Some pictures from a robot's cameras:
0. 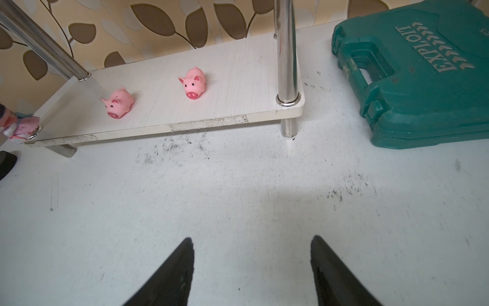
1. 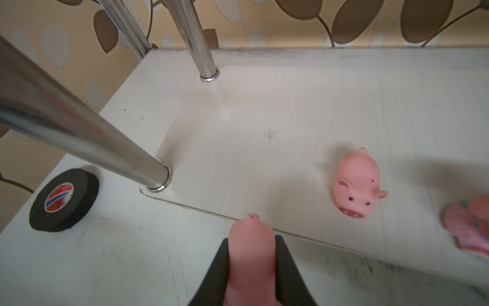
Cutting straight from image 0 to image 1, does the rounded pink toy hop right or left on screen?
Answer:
right
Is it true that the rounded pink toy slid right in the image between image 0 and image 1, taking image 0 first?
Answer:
yes
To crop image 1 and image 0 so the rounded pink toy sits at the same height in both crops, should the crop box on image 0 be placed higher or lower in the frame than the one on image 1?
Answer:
higher
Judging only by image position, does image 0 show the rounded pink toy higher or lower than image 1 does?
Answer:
higher
